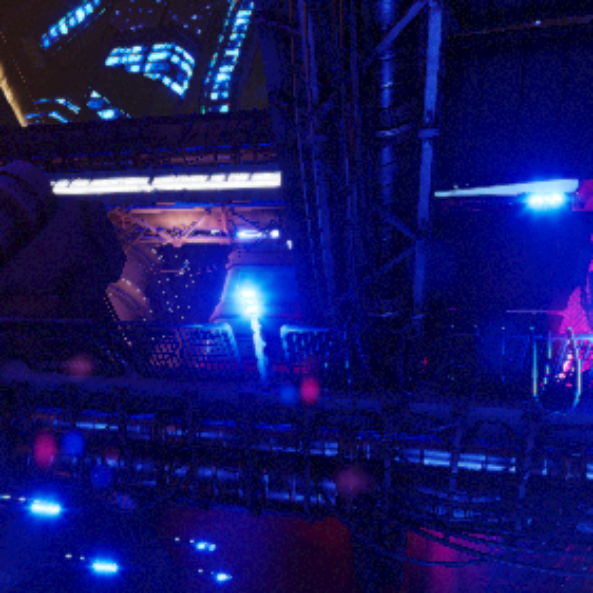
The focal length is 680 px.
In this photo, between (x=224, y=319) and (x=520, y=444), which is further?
(x=224, y=319)

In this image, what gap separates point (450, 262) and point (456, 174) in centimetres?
337

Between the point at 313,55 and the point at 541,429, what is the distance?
374 inches

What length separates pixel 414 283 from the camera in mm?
15832

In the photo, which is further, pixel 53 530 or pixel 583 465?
pixel 53 530

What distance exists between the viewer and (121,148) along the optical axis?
54815 millimetres

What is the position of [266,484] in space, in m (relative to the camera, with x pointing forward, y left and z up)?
(17.35, 0.83, -5.03)

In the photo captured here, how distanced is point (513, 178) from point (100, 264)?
70.5ft

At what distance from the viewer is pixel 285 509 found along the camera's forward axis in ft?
57.6

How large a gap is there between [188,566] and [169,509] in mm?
3683

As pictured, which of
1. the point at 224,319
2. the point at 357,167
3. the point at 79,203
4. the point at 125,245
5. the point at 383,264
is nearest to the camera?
the point at 357,167

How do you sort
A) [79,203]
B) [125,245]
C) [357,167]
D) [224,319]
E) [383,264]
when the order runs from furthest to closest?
[125,245], [224,319], [79,203], [383,264], [357,167]

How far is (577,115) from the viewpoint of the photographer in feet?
60.1

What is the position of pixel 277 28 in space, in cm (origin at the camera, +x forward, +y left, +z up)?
(1569, 57, 549)

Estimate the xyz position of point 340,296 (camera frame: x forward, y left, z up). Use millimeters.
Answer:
(16214, -909, -145)

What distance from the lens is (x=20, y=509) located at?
62.4 feet

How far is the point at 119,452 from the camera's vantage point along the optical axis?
1823 centimetres

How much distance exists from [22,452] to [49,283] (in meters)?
12.3

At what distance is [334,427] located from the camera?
1750 cm

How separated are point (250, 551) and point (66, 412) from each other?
19.5 m

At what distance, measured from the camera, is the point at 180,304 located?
67.7 metres

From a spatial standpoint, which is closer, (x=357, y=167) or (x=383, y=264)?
(x=357, y=167)

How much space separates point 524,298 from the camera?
76.2 ft
